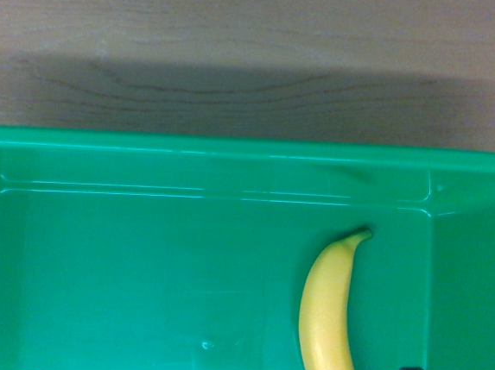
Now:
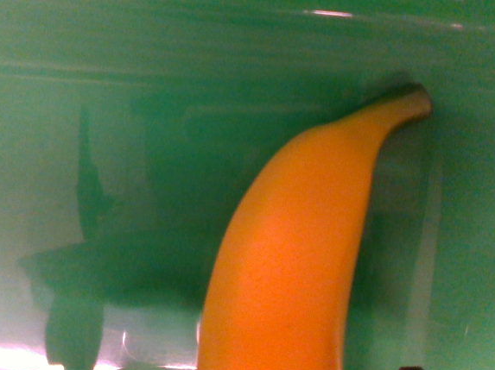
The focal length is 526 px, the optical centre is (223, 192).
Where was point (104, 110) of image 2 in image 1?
[262, 238]
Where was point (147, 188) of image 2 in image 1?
[277, 264]
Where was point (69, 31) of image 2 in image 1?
[252, 213]
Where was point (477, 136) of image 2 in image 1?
[392, 244]
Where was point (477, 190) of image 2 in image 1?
[394, 263]
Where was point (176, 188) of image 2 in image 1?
[287, 264]
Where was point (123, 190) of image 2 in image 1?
[269, 265]
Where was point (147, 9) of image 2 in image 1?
[277, 205]
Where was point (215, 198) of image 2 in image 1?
[301, 267]
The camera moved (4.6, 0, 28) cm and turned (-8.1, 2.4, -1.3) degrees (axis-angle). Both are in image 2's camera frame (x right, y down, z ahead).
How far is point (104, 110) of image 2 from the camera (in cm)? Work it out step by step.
In image 1: (262, 238)
Lens distortion: small
With the camera's turn undone = (262, 238) rotated by (8.1, -2.4, 1.3) degrees = (240, 164)
Shift in x = 240 - 104 = 136 px
Pixels from centre = 240 - 223 = 17 px
Depth = (focal length · move right - pixels from centre · move ahead) / shift = (526 · 4.6 - 17 · 28) / 136 = (2419.6 - 476) / 136 = 1943.6 / 136 = 14.3 cm
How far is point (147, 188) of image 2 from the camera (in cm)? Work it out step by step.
In image 1: (277, 264)
Lens distortion: small
With the camera's turn undone = (277, 264) rotated by (8.1, -2.4, 1.3) degrees = (254, 190)
Shift in x = 254 - 147 = 107 px
Pixels from centre = 254 - 223 = 31 px
Depth = (focal length · move right - pixels from centre · move ahead) / shift = (526 · 4.6 - 31 · 28) / 107 = (2419.6 - 868) / 107 = 1551.6 / 107 = 14.5 cm
